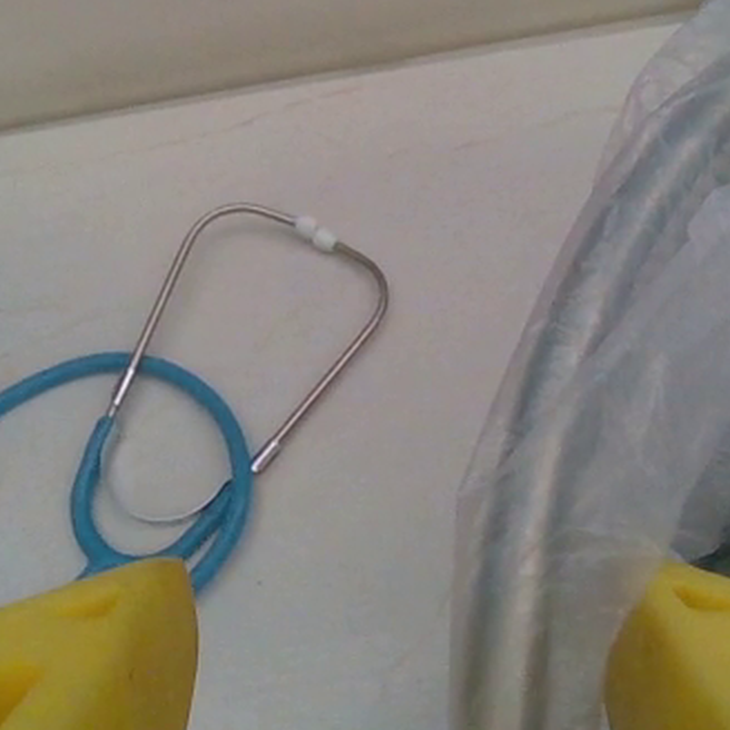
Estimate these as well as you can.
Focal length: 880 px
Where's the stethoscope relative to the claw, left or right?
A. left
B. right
A
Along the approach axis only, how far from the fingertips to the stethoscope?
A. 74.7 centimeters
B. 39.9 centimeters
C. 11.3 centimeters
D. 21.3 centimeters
D
